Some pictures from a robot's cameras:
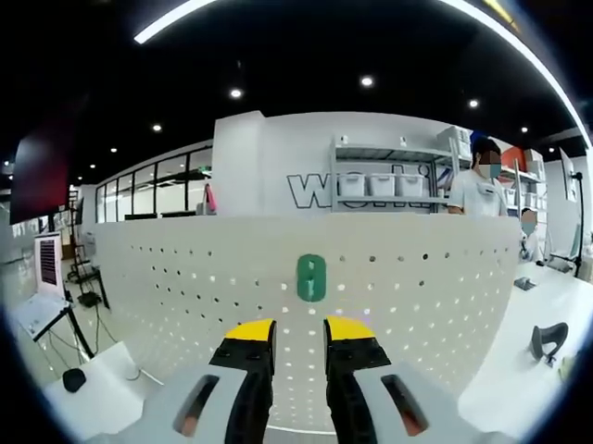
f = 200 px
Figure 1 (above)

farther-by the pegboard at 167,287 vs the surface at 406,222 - 51 mm
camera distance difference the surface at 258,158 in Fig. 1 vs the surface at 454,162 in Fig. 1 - 768 mm
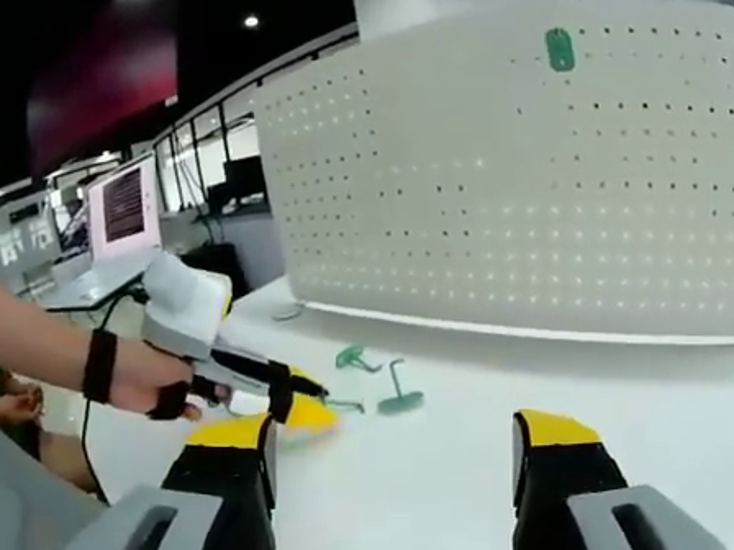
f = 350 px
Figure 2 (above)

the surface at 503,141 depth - 313 mm
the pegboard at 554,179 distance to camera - 298 mm
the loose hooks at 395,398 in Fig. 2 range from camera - 328 mm
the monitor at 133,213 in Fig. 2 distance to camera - 701 mm
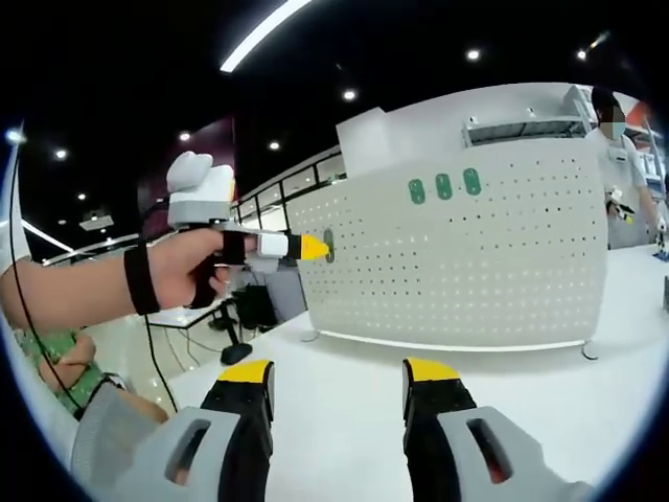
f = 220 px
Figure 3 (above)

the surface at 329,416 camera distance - 280 mm
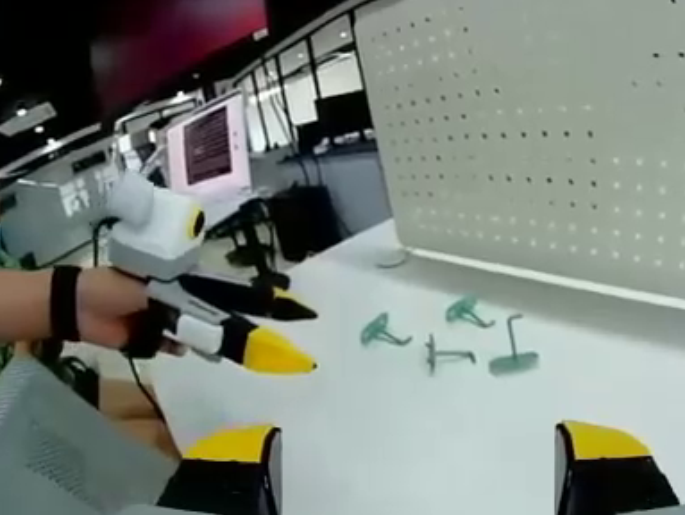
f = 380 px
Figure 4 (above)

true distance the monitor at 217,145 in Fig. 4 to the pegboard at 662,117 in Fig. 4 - 843 mm
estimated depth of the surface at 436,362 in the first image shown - 156 mm
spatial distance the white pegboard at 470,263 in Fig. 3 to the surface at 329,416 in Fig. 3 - 343 mm
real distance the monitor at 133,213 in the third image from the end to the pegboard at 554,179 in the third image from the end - 862 mm
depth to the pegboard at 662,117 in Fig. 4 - 227 mm
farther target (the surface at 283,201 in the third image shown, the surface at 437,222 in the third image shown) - the surface at 283,201 in the third image shown
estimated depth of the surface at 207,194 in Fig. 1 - 2373 mm
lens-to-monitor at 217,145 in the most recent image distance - 829 mm
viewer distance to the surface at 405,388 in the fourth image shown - 320 mm
